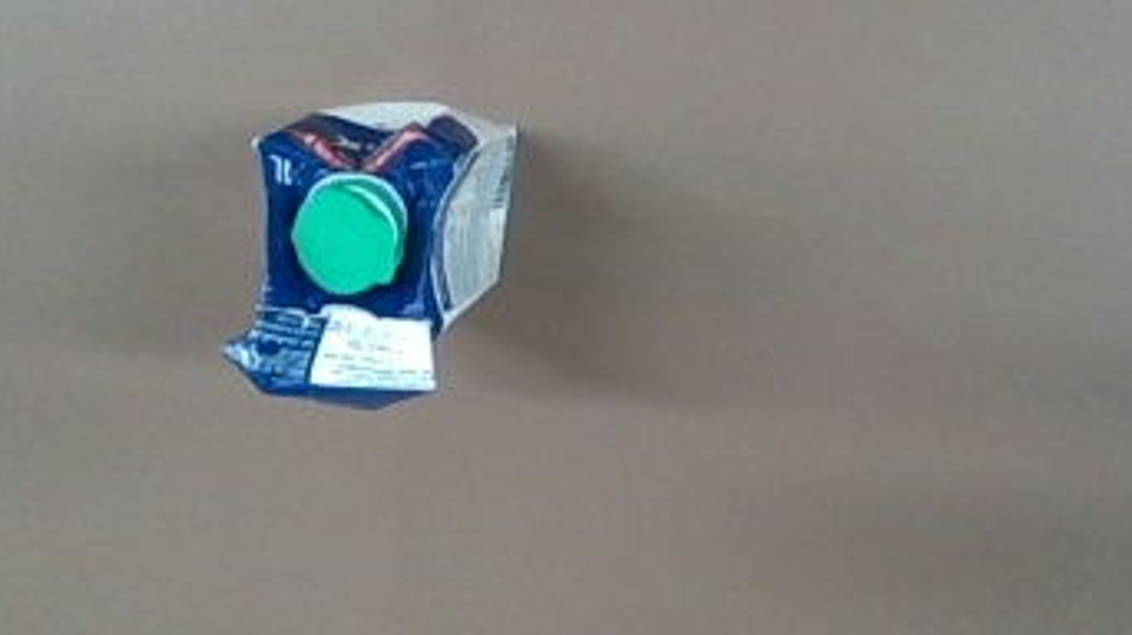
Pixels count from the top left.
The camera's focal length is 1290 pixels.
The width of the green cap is 32 millimeters.
